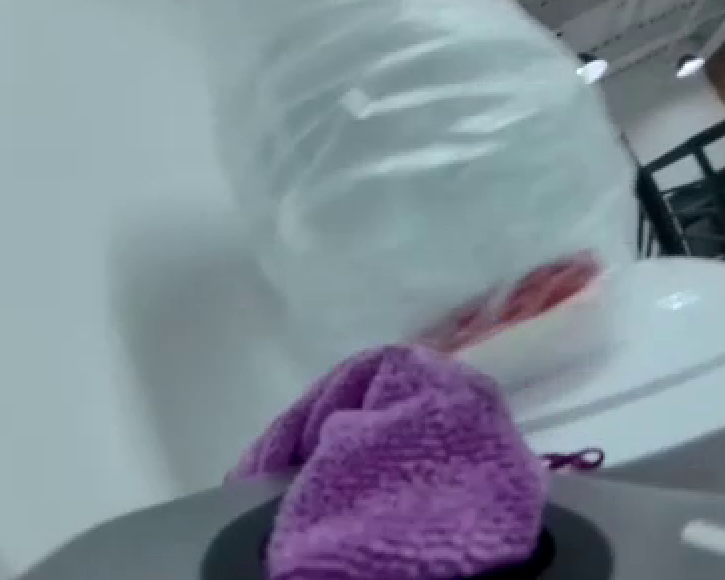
does the spot at (266,515) sit closer to the lens than the spot at (142,195) does
Answer in JSON.
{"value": true}
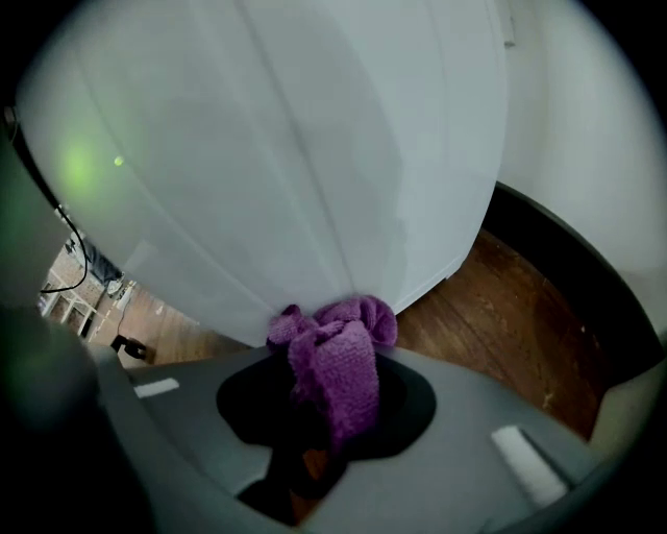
does the cloth located at (339,360) sit closer to the lens than the spot at (348,314) does
Answer in JSON.
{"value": true}
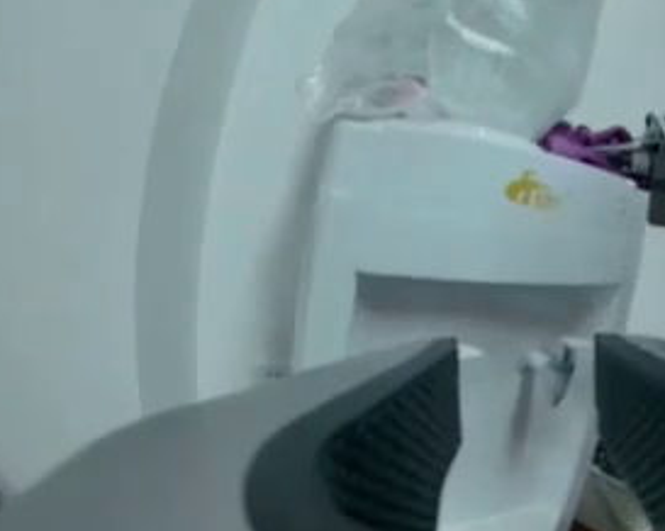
does the spot at (274,232) sit closer to the lens than the spot at (534,74) does
Answer in JSON.
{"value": false}
